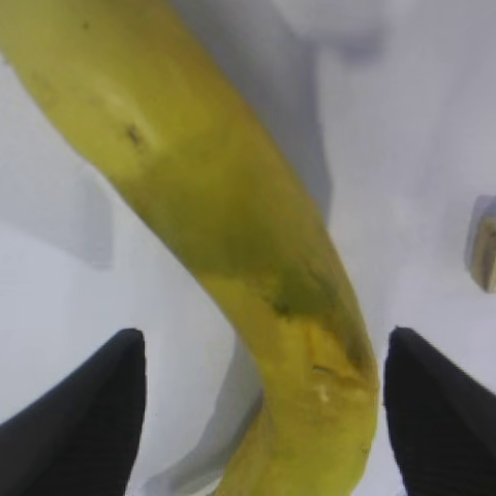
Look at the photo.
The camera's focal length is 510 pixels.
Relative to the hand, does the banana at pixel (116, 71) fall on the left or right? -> Left
